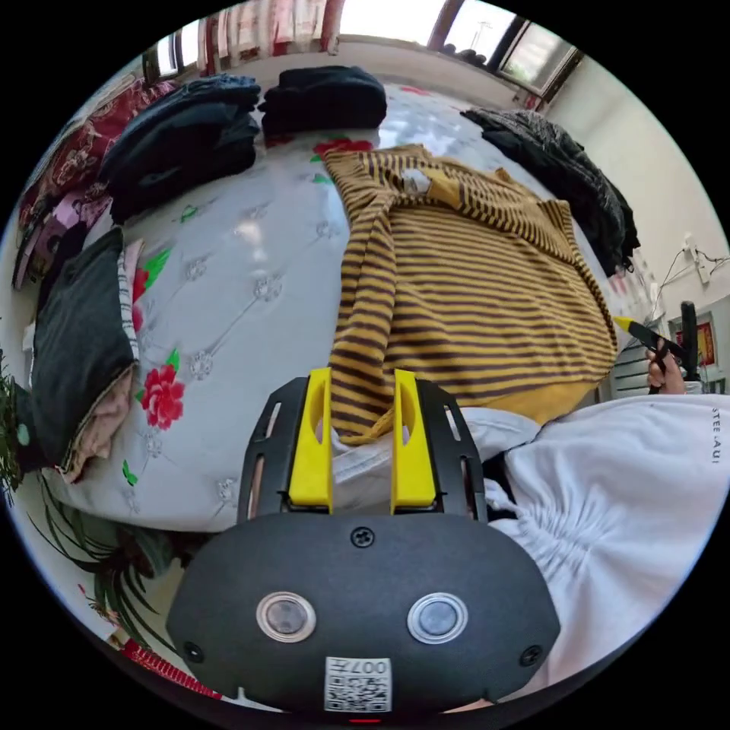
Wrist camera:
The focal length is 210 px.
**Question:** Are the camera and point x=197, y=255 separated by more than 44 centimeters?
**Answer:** no

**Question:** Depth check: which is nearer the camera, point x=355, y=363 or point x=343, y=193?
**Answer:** point x=355, y=363

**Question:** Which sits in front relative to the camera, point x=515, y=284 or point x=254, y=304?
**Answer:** point x=254, y=304

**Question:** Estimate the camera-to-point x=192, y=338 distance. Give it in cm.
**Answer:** 21.4 centimeters

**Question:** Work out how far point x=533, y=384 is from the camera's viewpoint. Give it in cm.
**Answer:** 25.3 centimeters

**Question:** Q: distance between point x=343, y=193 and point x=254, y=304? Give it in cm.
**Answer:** 23.0 centimeters

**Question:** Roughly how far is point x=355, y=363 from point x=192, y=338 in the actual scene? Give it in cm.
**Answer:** 21.5 centimeters

